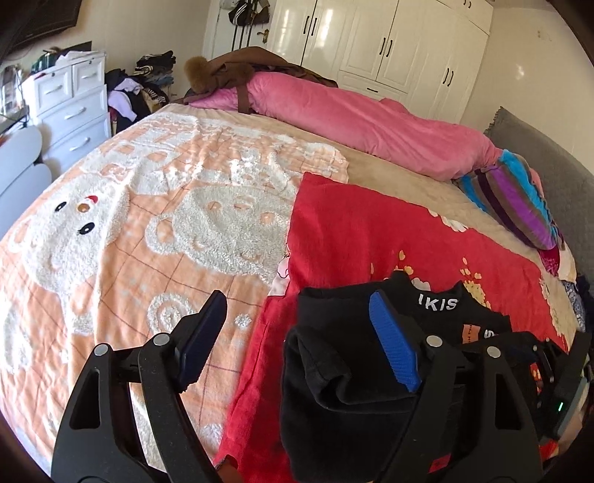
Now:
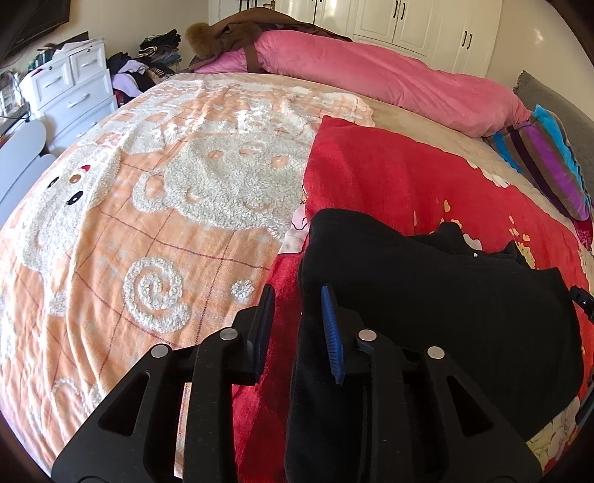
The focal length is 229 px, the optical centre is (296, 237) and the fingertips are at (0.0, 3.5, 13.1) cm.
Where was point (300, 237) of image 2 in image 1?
[283, 284]
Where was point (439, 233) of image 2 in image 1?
[390, 280]
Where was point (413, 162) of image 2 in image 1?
[377, 218]
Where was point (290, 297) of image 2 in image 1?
[277, 327]
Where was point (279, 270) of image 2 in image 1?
[269, 307]
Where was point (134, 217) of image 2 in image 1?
[149, 257]
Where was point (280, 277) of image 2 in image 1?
[269, 313]
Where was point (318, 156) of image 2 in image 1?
[298, 217]
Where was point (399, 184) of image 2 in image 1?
[362, 241]
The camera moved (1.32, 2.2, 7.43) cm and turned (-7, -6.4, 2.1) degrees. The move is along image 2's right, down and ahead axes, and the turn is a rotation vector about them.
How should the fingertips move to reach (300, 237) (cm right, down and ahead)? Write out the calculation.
Same point in image 1: (283, 284)
Lens distortion: too large to triangulate
Depth: about 19.8 cm
Right of the camera = (x - centre x) * depth / focal length = (300 - 296) * 19.8 / 229 = 0.3 cm
Down from the camera = (y - centre y) * depth / focal length = (237 - 237) * 19.8 / 229 = 0.0 cm
From the fingertips = (right, down, depth) - fingertips = (0.3, 0.0, 19.8) - (0.0, 3.5, 13.1) = (0.3, -3.5, 6.7) cm
Would the fingertips close on that exact spot? no
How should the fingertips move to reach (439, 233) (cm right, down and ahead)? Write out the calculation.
Same point in image 1: (390, 280)
Lens distortion: too large to triangulate
Depth: about 19.6 cm
Right of the camera: about 14.2 cm
Down from the camera: about -0.3 cm
From the fingertips = (right, down, depth) - fingertips = (14.2, -0.3, 19.6) - (0.0, 3.5, 13.1) = (14.2, -3.8, 6.5) cm
Would the fingertips close on that exact spot? no
